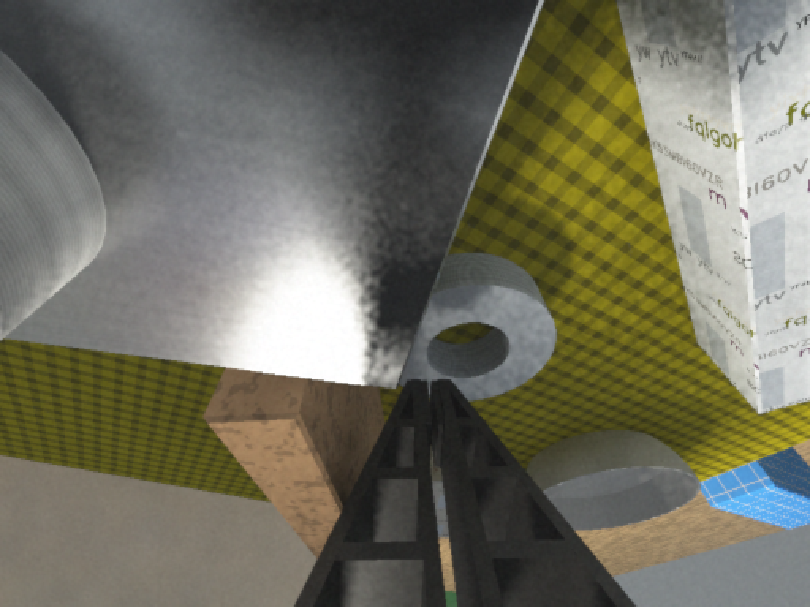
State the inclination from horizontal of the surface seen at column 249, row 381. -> About 90 deg
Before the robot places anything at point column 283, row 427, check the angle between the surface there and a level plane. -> About 1 deg
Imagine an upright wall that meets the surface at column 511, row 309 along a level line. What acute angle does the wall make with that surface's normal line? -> About 0 deg
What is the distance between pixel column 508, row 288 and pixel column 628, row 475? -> About 21.1 cm
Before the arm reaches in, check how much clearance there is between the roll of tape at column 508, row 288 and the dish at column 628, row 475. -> About 8.8 cm
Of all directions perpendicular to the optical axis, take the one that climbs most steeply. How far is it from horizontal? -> About 41 deg
